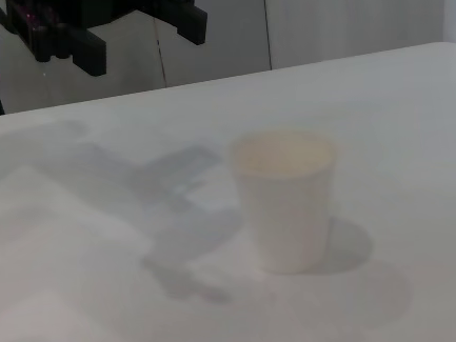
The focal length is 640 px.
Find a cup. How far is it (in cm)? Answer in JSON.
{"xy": [286, 209], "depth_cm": 40.0}
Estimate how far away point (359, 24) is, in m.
1.43
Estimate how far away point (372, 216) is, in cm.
47.7
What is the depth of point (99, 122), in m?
0.66
